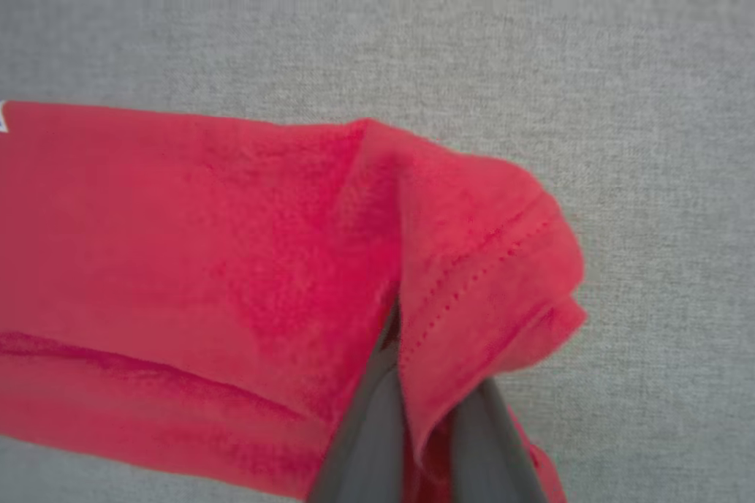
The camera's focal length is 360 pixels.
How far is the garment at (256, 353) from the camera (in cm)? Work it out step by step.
True size ≈ 13.4 cm
Edge pixels: (250, 486), (269, 123)
Apparent size = √((269 - 250)² + (486 - 123)²) = 363 px
Depth = focal length × true size / apparent size = 360 × 13.4 / 363 = 13.3 cm
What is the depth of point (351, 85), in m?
0.130
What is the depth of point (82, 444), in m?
0.140
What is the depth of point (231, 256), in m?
0.131
